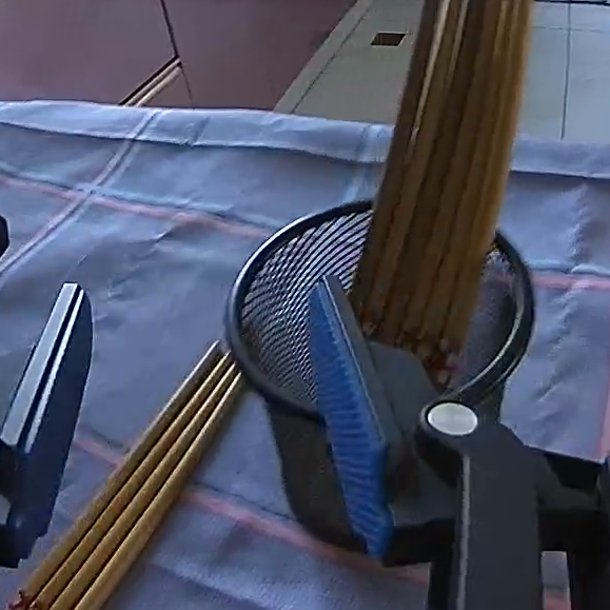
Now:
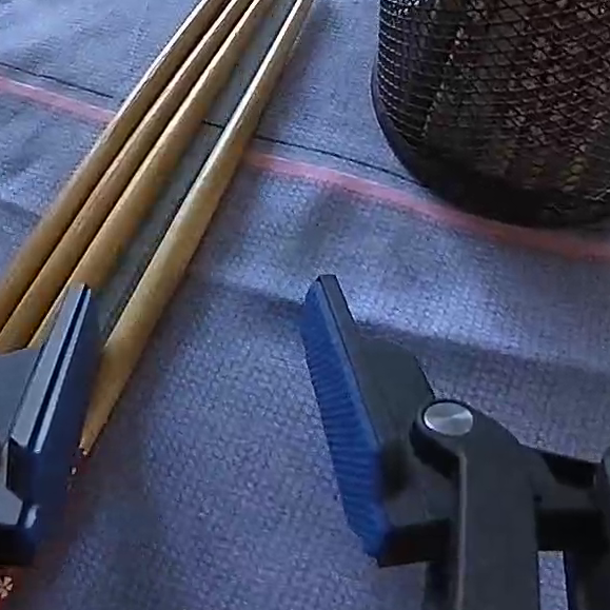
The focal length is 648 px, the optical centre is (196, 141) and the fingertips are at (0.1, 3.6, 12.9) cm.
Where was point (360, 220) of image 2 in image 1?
[254, 544]
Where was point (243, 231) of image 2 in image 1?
[182, 543]
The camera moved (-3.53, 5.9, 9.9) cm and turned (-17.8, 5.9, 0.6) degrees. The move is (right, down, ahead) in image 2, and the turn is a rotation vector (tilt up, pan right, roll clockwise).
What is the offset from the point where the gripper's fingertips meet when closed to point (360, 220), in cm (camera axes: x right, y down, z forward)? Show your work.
Same point in image 1: (254, 544)
Lens distortion: noticeable, but triangulation still works here
With the camera's turn undone = (254, 544) rotated by (17.8, -5.9, -0.6) degrees = (186, 302)
Disparity in x = 186 - 360 = -174 px
Pixels from centre = 186 - 196 = -10 px
Depth = (focal length * move right - pixels from centre * move ahead) / disparity = (648 * (-3.53) - (-10) * 9.9) / (-174) = (-2287.44 - (-99)) / (-174) = -2188.44 / (-174) = 12.6 cm
Right of the camera = (x - centre x) * depth / focal length = (360 - 196) * 12.6 / 648 = 3.2 cm
Down from the camera = (y - centre y) * depth / focal length = (220 - 141) * 12.6 / 648 = 1.5 cm
From the fingertips = (right, down, depth) - fingertips = (3.2, 1.5, 12.6) - (0.1, 3.6, 12.9) = (3.1, -2.1, -0.3) cm
If I closed now, would that point be between the fingertips? no
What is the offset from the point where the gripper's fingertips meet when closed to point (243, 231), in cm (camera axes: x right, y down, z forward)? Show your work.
Same point in image 1: (182, 543)
Lens distortion: noticeable, but triangulation still works here
With the camera's turn undone = (182, 543) rotated by (17.8, -5.9, -0.6) degrees = (123, 305)
Disparity in x = 123 - 243 = -120 px
Pixels from centre = 123 - 196 = -73 px
Depth = (focal length * move right - pixels from centre * move ahead) / disparity = (648 * (-3.53) - (-73) * 9.9) / (-120) = (-2287.44 - (-722.7)) / (-120) = -1564.74 / (-120) = 13.0 cm
Right of the camera = (x - centre x) * depth / focal length = (243 - 196) * 13.0 / 648 = 0.9 cm
Down from the camera = (y - centre y) * depth / focal length = (231 - 141) * 13.0 / 648 = 1.8 cm
From the fingertips = (right, down, depth) - fingertips = (0.9, 1.8, 13.0) - (0.1, 3.6, 12.9) = (0.8, -1.8, 0.1) cm
If I closed now, would that point be between the fingertips? maybe
